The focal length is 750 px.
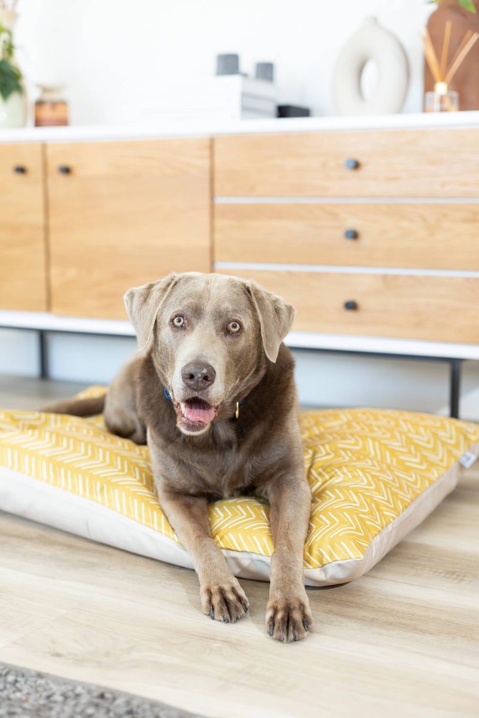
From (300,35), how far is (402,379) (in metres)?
1.64

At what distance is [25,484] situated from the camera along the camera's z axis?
196cm

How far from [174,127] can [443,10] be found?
115cm

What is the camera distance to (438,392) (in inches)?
132

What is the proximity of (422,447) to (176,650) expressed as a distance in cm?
112

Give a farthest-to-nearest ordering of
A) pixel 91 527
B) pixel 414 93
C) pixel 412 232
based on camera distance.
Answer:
pixel 414 93
pixel 412 232
pixel 91 527

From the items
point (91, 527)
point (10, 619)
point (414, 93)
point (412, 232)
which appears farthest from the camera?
point (414, 93)

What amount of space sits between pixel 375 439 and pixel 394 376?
1257 mm

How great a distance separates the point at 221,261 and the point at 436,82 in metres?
1.11

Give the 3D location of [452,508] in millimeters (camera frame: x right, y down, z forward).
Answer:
(622, 438, 2186)

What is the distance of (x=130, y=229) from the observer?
3.15 metres

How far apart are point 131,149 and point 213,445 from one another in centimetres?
171

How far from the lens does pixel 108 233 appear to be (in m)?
3.19

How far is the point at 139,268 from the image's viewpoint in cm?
316

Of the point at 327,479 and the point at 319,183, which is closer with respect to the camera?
the point at 327,479

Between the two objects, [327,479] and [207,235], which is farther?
[207,235]

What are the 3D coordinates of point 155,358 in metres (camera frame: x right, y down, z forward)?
(-0.21, 0.00, 1.84)

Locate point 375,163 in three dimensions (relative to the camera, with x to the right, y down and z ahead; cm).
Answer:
(49, -71, 271)

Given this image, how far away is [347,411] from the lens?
2553mm

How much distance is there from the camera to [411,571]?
1751 mm

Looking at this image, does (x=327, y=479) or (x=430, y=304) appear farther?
(x=430, y=304)

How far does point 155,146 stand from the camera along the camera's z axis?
3045mm

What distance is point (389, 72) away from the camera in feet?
9.69
